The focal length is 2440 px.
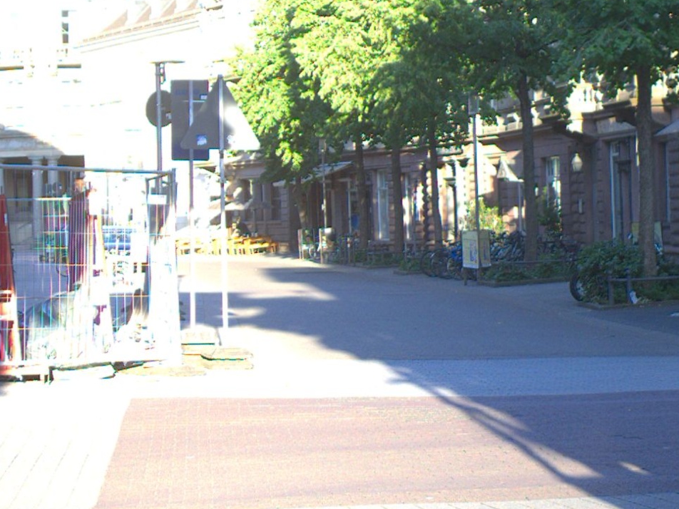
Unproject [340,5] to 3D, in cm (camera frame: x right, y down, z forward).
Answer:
(2, -776, 7659)

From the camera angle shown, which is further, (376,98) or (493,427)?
(376,98)

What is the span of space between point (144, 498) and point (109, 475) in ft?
4.06

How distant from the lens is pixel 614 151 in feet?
233

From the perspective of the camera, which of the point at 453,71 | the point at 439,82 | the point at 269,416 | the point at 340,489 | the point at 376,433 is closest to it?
the point at 340,489

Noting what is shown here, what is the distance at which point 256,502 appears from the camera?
12865 millimetres

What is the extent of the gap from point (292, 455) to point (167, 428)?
221 centimetres

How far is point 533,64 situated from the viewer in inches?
2158

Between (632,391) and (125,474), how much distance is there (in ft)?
23.2

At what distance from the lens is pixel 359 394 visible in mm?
20660

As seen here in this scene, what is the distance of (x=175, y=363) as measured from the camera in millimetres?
23867

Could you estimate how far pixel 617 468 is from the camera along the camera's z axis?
14.3 meters

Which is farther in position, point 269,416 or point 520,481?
point 269,416

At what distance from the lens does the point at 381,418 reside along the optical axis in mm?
18206

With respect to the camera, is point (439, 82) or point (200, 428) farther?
point (439, 82)

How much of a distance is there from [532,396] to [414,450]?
4873 millimetres

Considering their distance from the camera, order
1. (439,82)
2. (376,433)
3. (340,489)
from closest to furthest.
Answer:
(340,489) → (376,433) → (439,82)

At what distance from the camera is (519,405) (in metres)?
19.3

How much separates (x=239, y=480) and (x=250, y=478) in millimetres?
85

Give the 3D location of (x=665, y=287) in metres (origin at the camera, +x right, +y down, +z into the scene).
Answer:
(5.53, 0.56, 41.70)

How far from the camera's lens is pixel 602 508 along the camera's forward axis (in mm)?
12037

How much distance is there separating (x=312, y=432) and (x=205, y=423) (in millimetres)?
1049

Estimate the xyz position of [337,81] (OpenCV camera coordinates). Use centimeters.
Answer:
(-7, -546, 7773)
